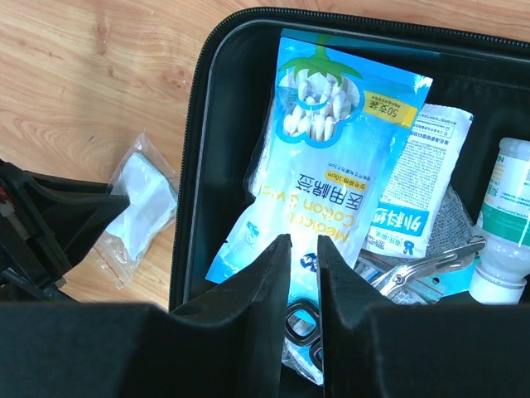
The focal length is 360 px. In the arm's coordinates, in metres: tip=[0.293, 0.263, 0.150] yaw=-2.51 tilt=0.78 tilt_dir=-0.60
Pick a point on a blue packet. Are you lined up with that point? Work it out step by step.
Blue packet: at (348, 99)
Where the gripper would land if lowered straight down: (347, 211)
Offset right in the image: about 0.000 m
Offset up in the image: about 0.067 m
Image right, in the arm's axes = (cos(yaw), sin(yaw)) = (cos(-2.51), sin(-2.51)) = (-0.807, -0.590)
Image up, in the arm's axes = (-sin(yaw), cos(yaw)) = (0.590, -0.807)
Move = offset right * image right + offset up * image up = 0.000 * (-0.807, -0.590) + 0.067 * (0.590, -0.807) = (0.040, -0.054) m
New position = tip + move = (0.293, 0.263) + (0.040, -0.054) = (0.333, 0.209) m
Length of the move = sqrt(0.040^2 + (-0.054)^2) = 0.067 m
Lined up (within 0.02 m)? 0.067 >= 0.02, so no
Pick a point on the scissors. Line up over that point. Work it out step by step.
Scissors: at (304, 340)
Where the gripper would land if lowered straight down: (347, 211)
Offset right in the image: about -0.030 m
Offset up in the image: about -0.096 m
Image right, in the arm's axes = (cos(yaw), sin(yaw)) = (cos(-2.51), sin(-2.51)) = (-0.807, -0.590)
Image up, in the arm's axes = (-sin(yaw), cos(yaw)) = (0.590, -0.807)
Move = offset right * image right + offset up * image up = -0.030 * (-0.807, -0.590) + (-0.096) * (0.590, -0.807) = (-0.032, 0.095) m
New position = tip + move = (0.293, 0.263) + (-0.032, 0.095) = (0.261, 0.358) m
Length of the move = sqrt((-0.032)^2 + 0.095^2) = 0.100 m
Lined up before the move (within 0.02 m)? 0.100 >= 0.02, so no
